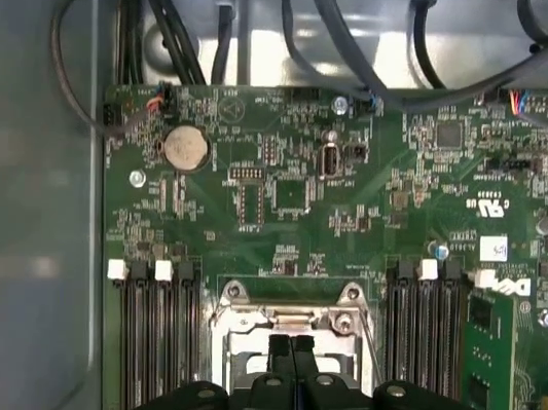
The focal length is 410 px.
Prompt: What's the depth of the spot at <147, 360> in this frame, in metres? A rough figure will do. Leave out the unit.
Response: 0.19

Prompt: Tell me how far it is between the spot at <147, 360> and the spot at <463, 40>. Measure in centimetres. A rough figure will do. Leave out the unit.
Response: 22

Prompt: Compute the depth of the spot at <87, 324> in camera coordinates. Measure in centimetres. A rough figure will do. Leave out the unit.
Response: 18

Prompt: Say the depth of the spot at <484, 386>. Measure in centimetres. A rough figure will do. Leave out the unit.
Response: 17

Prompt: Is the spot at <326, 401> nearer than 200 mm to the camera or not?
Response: Yes.

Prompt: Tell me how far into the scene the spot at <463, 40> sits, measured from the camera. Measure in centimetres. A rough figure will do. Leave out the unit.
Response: 20

